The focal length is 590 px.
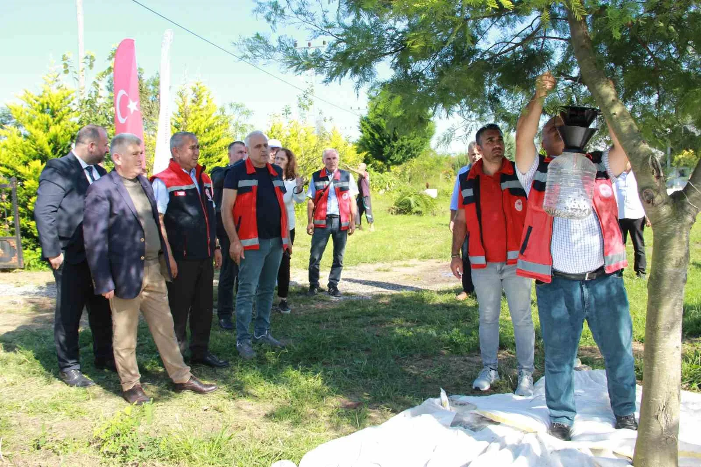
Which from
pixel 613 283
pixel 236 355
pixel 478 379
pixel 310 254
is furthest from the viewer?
pixel 310 254

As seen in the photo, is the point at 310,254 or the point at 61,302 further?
the point at 310,254

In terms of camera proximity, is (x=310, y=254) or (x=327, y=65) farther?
(x=310, y=254)

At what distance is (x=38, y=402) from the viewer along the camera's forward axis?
4.31 m

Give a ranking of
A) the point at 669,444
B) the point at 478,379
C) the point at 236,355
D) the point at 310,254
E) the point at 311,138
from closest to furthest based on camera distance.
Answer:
the point at 669,444
the point at 478,379
the point at 236,355
the point at 310,254
the point at 311,138

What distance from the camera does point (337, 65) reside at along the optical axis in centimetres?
377

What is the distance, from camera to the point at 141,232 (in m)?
4.33

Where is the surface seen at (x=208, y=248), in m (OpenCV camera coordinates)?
(-1.25, 0.13, 5.17)

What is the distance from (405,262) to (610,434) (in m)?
8.40

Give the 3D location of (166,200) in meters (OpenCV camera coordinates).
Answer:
(-1.57, -0.28, 4.97)

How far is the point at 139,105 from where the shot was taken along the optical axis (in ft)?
28.3

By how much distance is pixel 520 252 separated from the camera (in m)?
3.67

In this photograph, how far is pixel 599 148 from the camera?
4.22 meters

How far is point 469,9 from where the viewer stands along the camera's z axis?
2586 mm

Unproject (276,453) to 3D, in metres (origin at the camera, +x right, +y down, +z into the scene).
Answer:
(-0.45, 1.33, 3.52)

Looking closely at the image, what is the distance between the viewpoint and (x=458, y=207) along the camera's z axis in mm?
4777

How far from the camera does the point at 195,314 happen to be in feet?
17.0

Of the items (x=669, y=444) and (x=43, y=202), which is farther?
(x=43, y=202)

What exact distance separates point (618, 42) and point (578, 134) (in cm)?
66

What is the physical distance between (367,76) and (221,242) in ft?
12.7

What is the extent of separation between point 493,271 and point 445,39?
2.22m

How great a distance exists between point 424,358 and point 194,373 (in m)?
2.04

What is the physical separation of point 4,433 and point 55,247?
4.91ft
